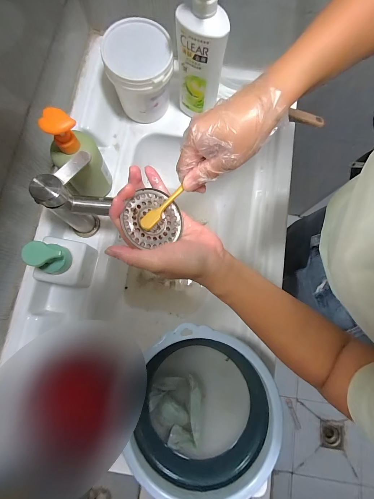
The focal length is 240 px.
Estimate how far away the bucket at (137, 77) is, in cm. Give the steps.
Opposite edges: (137, 17), (137, 122)
True size ≈ 20.9 cm
Size in the image = 122 - 17 = 105 px
Depth = focal length × true size / size in the image = 240 × 20.9 / 105 = 47.8 cm
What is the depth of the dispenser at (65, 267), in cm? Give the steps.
Opposite edges: (21, 254), (96, 265)
True size ≈ 12.2 cm
Size in the image = √((96 - 21)² + (265 - 254)²) = 76 px
Depth = focal length × true size / size in the image = 240 × 12.2 / 76 = 38.5 cm
